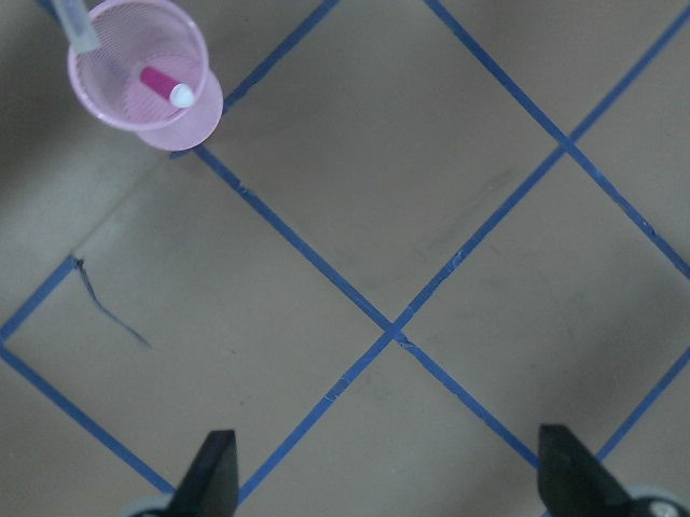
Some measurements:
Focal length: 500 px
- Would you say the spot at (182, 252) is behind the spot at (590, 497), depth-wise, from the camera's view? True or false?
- true
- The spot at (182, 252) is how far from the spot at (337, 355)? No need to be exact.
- I'd say 165 mm.
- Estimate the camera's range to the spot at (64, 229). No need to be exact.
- 426 mm, roughly.
